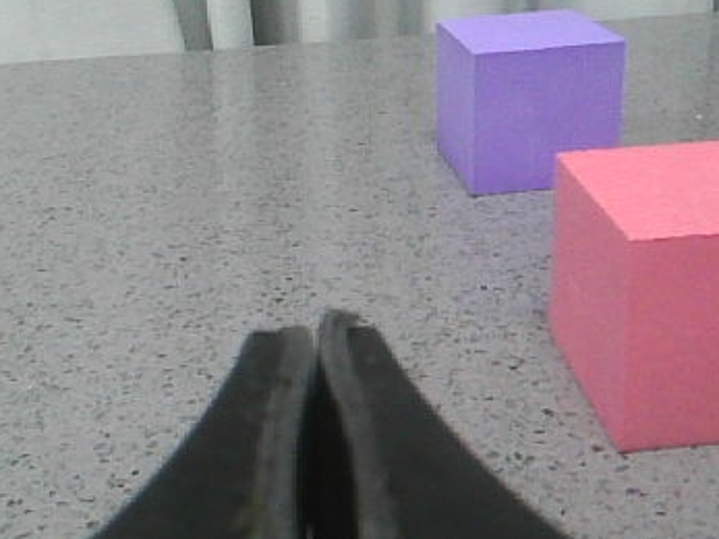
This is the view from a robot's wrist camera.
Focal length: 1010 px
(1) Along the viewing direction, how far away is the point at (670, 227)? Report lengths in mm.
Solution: 244 mm
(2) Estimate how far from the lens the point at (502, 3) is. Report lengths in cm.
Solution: 67.4 cm
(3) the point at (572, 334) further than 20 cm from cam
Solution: yes
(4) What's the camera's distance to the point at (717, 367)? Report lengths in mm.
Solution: 256 mm
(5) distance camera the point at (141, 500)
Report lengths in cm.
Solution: 8.1 cm
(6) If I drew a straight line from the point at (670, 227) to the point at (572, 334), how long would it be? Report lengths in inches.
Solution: 2.3 in
